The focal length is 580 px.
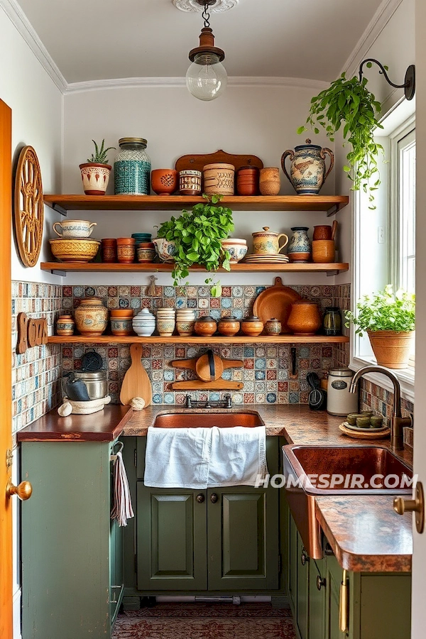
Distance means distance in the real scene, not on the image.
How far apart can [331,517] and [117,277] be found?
2.03m

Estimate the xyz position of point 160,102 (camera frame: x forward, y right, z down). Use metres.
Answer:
(3.24, -0.29, -1.21)

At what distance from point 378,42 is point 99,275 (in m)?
1.82

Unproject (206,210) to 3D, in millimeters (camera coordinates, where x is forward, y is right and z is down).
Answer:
(2850, -33, -534)

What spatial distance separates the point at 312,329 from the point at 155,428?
978 mm

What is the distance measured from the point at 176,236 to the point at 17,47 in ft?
3.46

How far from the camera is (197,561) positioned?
275 centimetres

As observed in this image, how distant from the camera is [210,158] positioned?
3221 mm

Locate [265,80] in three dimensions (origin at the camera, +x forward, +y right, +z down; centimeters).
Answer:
(321, 29, -132)

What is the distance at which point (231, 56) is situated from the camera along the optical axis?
2896mm

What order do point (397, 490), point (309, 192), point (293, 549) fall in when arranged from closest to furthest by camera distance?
1. point (397, 490)
2. point (293, 549)
3. point (309, 192)

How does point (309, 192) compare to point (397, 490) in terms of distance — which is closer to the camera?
point (397, 490)

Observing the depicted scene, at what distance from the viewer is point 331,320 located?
3055mm

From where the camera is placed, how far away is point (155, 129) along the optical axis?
10.6ft

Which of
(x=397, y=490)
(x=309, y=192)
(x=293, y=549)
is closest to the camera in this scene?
(x=397, y=490)

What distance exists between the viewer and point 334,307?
3.16 meters

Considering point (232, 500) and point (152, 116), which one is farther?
point (152, 116)

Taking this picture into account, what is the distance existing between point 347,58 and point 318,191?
657 mm

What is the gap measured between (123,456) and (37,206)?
1253 mm

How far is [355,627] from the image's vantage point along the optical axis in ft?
4.68

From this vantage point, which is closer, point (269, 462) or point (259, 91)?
point (269, 462)

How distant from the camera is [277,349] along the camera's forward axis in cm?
328

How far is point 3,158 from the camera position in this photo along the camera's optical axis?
1.74 metres
